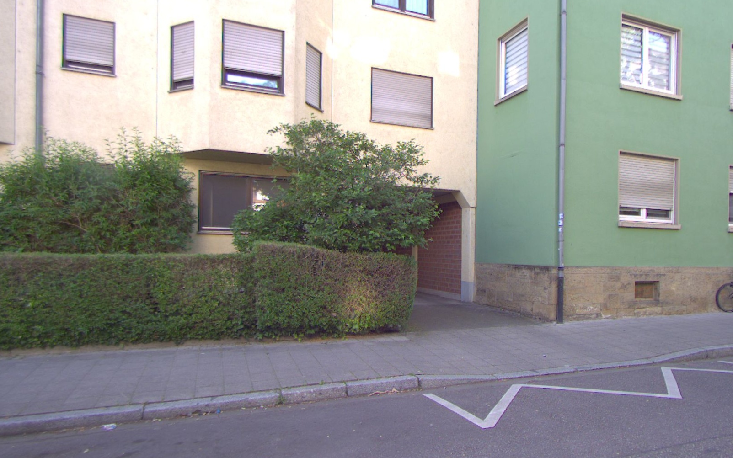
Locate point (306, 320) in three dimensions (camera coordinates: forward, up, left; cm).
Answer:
(712, -139, 94)

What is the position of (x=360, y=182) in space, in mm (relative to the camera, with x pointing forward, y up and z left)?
(7568, 742, 92)

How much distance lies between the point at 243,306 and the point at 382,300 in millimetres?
2204

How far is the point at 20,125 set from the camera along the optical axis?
8921mm

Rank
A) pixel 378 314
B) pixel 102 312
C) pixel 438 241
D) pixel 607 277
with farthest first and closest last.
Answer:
pixel 438 241
pixel 607 277
pixel 378 314
pixel 102 312

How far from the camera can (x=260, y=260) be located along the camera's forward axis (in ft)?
22.5

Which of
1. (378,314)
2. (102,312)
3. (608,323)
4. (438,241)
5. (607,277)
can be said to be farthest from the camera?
(438,241)

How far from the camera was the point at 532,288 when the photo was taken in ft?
31.4

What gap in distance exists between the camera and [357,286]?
733cm

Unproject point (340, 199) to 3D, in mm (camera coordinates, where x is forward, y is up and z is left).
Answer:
(7427, 453, 412)

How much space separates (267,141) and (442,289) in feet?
21.9

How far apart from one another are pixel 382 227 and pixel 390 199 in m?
0.50

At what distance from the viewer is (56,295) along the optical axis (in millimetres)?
6219

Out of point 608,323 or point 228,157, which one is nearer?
point 608,323

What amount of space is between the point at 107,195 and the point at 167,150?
1274 millimetres

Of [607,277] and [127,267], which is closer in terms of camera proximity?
[127,267]

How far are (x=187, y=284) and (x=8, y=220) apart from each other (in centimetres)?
275

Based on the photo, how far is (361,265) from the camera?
7388 mm

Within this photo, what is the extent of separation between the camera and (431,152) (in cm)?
1165

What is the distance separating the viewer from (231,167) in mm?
10076

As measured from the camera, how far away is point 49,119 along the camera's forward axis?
9.06 meters

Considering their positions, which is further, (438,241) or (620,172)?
(438,241)

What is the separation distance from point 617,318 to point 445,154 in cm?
558
